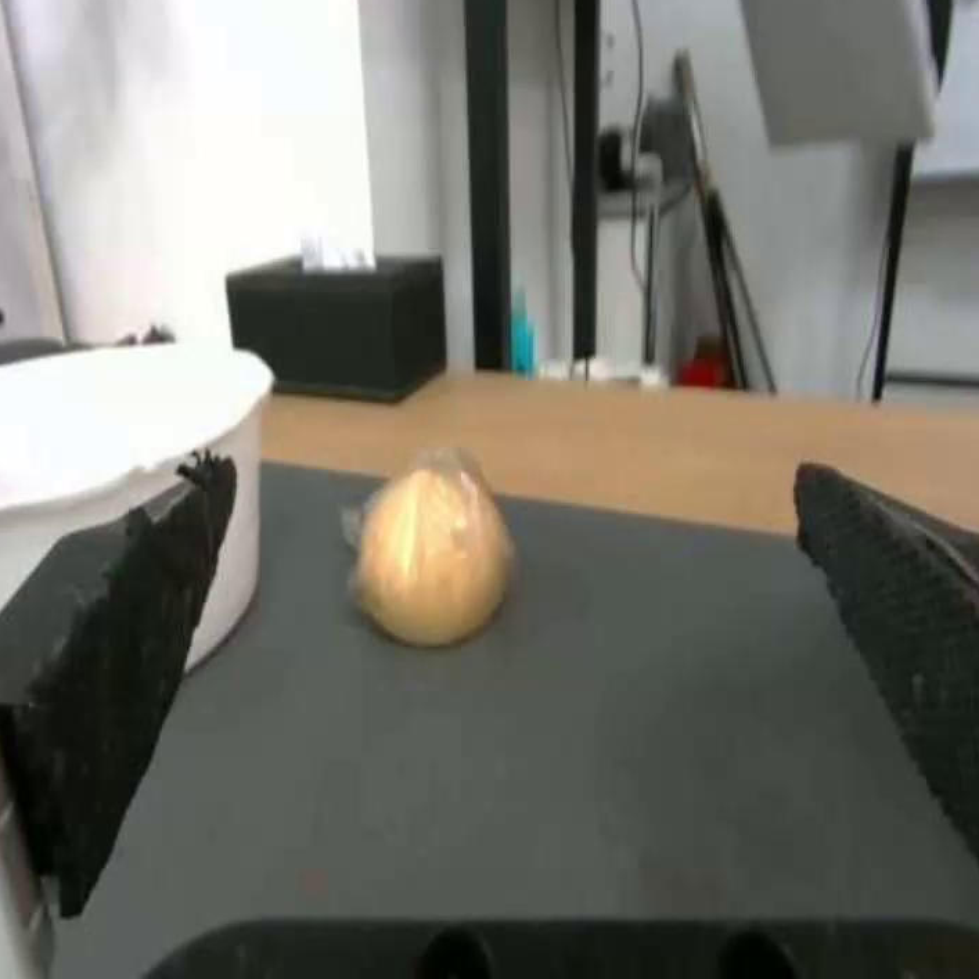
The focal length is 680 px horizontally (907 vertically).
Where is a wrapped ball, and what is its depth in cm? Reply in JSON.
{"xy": [435, 564], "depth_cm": 32.1}
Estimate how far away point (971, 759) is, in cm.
8.4
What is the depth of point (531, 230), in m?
1.128
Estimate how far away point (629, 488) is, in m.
0.476
